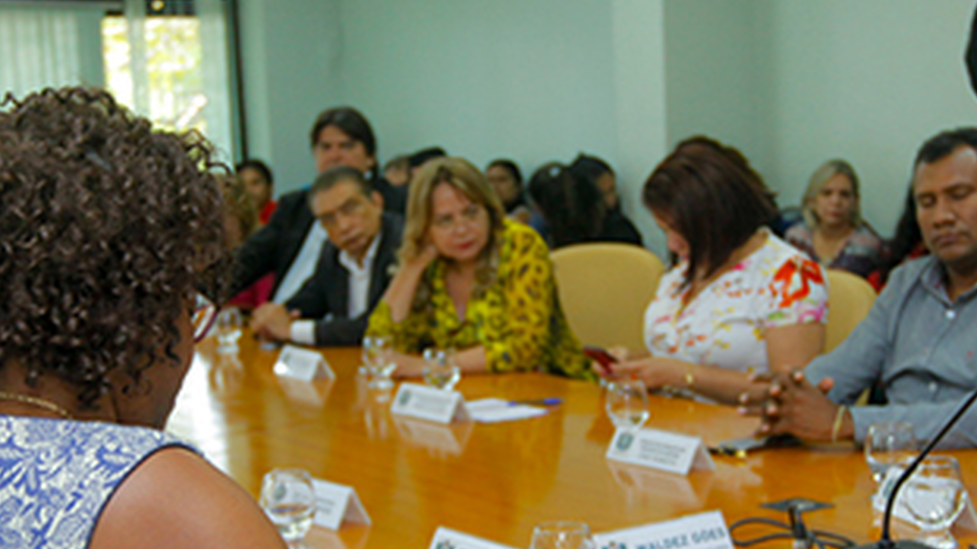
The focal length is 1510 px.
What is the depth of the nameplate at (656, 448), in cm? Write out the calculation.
Edges: (613, 434), (706, 453)
True span ≈ 15.9 cm
Span in the image = √((706 − 613)² + (453 − 434)²) = 95 px
Depth = focal length × true span ÷ span in the image = 1510 × 15.9 ÷ 95 = 252.7 cm
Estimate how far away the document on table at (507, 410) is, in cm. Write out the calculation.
Edges: (467, 412), (546, 408)
True span ≈ 17.3 cm
Span in the image = √((546 − 467)² + (412 − 408)²) = 79 px
Depth = focal length × true span ÷ span in the image = 1510 × 17.3 ÷ 79 = 330.7 cm
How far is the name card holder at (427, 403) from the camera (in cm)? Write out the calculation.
Edges: (395, 393), (462, 405)
True span ≈ 14.7 cm
Span in the image = √((462 − 395)² + (405 − 393)²) = 68 px
Depth = focal length × true span ÷ span in the image = 1510 × 14.7 ÷ 68 = 326.4 cm
